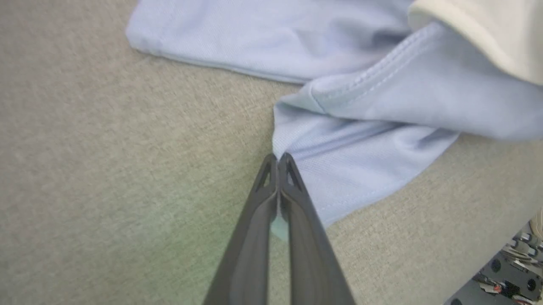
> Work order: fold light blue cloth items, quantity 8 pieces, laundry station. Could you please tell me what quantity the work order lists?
8 pieces
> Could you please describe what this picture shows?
A dark two-fingered gripper is at the edge of a crumpled light blue piece of fabric lying on a plain beige-grey surface, with some cluttered items in the lower right corner.
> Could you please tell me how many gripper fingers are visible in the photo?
There are two gripper fingers visible.
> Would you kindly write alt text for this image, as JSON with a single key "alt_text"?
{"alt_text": "A dark robotic gripper at the edge of a rumpled light blue cloth on a beige-grey surface"}
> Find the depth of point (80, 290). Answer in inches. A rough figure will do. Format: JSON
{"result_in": 4}
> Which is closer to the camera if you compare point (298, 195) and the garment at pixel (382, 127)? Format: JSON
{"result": "point (298, 195)"}
